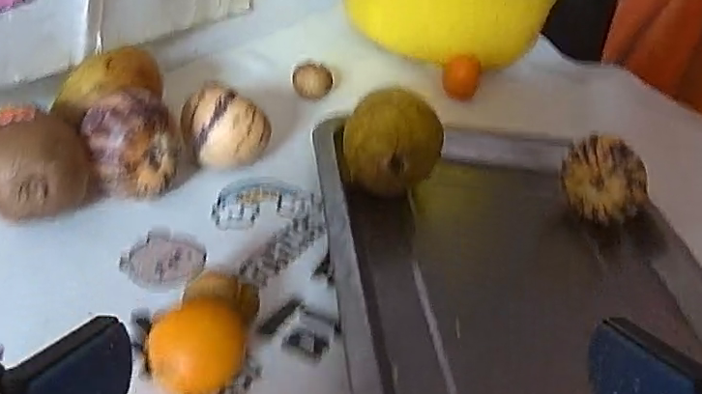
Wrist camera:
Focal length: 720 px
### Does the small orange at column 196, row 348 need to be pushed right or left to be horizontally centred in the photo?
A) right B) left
A

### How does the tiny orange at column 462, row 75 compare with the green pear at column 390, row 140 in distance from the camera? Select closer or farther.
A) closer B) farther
B

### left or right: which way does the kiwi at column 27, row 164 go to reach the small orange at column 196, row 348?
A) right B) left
A

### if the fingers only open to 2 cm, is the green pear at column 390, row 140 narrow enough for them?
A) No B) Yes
A

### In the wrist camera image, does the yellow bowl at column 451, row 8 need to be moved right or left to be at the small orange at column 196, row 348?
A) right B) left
B

